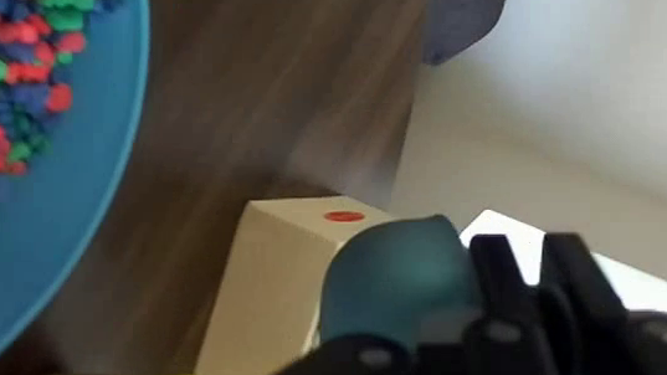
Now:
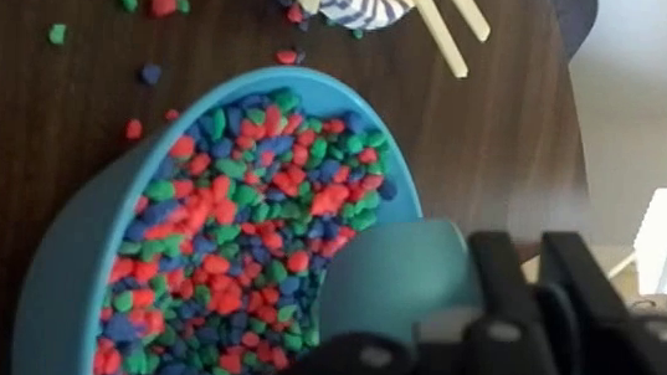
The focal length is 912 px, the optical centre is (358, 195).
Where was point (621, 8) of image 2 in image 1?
[520, 30]
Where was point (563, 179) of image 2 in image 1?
[372, 142]
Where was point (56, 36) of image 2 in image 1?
out of view
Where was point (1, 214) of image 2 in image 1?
out of view
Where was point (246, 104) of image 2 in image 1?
out of view
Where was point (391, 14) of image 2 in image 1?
out of view
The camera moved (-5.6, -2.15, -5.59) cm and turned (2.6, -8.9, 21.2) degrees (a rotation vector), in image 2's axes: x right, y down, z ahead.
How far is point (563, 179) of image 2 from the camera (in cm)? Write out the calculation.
Same point in image 1: (372, 142)
Lens distortion: small
Without the rotation = (372, 142) rotated by (-2.6, 8.9, -21.2) degrees = (499, 155)
Shift in x = 499 - 563 = -64 px
Pixels from centre = 499 - 358 = 141 px
Depth = (focal length * move right - pixels from centre * move ahead) / shift = (912 * (-5.6) - 141 * (-5.59)) / (-64) = (-5107.2 - (-788.19)) / (-64) = -4319.01 / (-64) = 67.5 cm
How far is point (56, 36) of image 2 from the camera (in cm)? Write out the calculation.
Same point in image 1: out of view, so can't triangulate
Depth: about 28.0 cm
